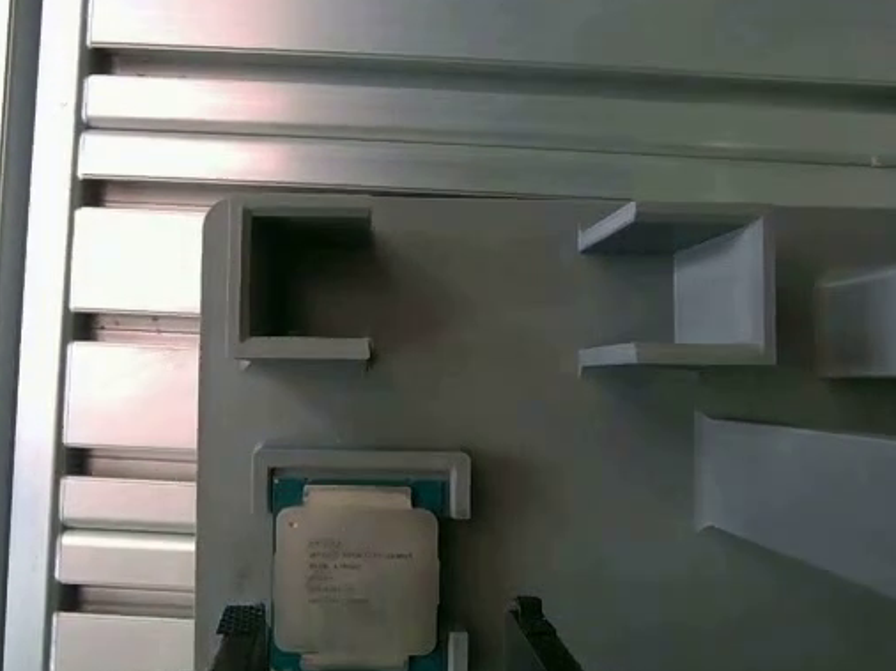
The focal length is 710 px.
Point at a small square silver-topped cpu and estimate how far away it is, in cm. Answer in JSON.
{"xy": [356, 563], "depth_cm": 18.2}
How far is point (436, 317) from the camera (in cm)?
20.0
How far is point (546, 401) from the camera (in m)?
0.199
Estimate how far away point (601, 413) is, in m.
0.199
